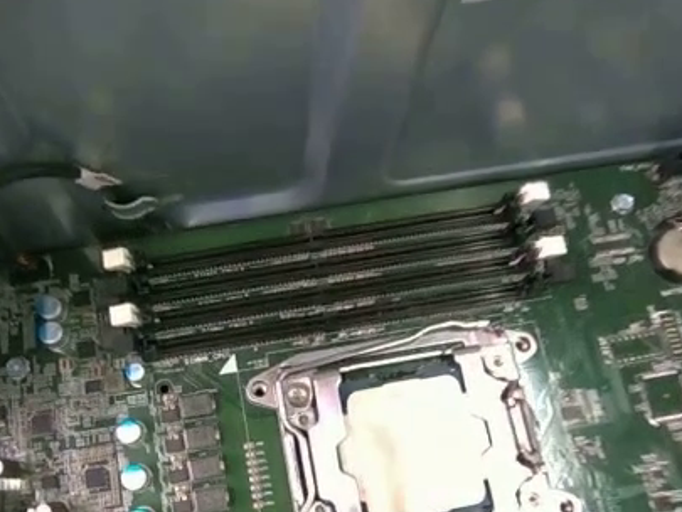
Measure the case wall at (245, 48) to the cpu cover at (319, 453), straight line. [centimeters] 12.8 centimeters
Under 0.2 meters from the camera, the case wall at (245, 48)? yep
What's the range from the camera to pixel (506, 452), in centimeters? 22.3 centimeters
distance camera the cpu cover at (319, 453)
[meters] 0.217 meters
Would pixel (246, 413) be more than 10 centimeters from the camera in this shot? yep
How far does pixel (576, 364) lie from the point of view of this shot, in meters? 0.242 meters
